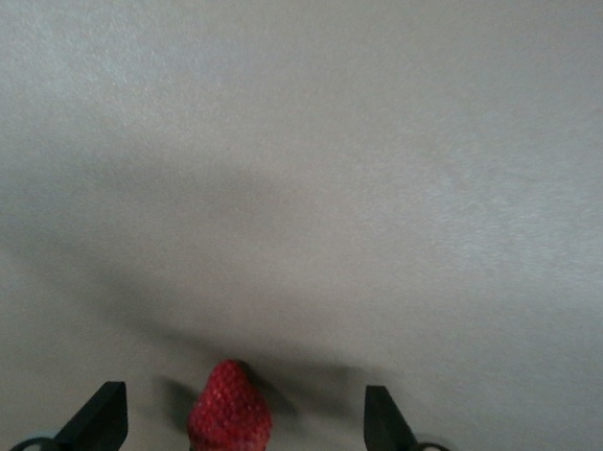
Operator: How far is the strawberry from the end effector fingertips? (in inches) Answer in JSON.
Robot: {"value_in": 0.9}
